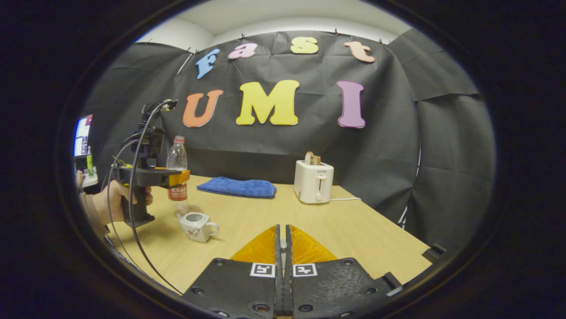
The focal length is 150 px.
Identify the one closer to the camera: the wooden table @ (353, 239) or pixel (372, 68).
wooden table @ (353, 239)

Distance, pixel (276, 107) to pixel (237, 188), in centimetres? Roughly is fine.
53

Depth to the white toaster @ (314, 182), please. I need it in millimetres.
524

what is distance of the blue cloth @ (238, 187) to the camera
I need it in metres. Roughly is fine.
0.62

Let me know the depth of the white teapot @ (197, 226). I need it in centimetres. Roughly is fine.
23

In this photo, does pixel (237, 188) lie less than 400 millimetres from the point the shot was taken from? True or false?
False.

